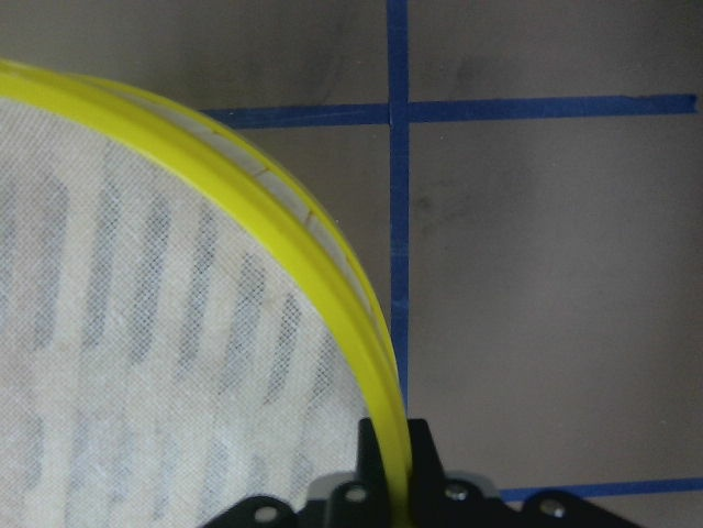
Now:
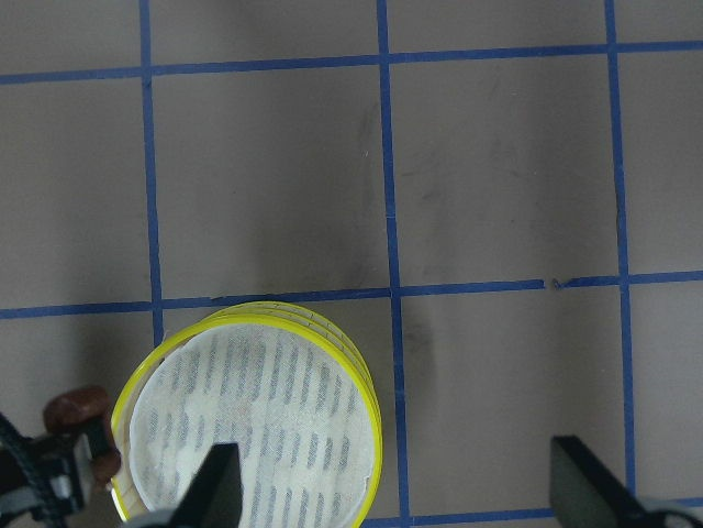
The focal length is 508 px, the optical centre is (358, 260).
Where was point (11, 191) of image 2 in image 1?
out of view
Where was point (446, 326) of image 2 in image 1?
[493, 183]
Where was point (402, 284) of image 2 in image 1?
[413, 97]
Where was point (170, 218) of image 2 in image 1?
out of view
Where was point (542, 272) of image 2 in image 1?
[689, 79]
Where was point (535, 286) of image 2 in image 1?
[671, 108]
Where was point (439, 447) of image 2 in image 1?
[463, 391]
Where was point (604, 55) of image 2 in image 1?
out of view
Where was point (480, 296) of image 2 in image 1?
[564, 126]
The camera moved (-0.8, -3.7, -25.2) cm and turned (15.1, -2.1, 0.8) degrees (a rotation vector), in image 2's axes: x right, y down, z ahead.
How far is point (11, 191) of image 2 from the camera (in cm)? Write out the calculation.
In image 1: out of view, so can't triangulate
Depth ≈ 51.5 cm
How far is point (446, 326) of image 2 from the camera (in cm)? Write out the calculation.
In image 1: (493, 183)
Lens distortion: small
Corrected for the turn = (493, 183) rotated by (-15.1, 2.1, -0.8) degrees = (512, 316)
Disparity in x = 512 − 446 = 66 px
Pixels from centre = 512 − 358 = 154 px
Depth = (focal length × move right − pixels from centre × move ahead) / disparity = (508 × (-0.8) − 154 × (-25.2)) / 66 = (-406.4 − (-3880.8)) / 66 = 3474.4 / 66 = 52.6 cm
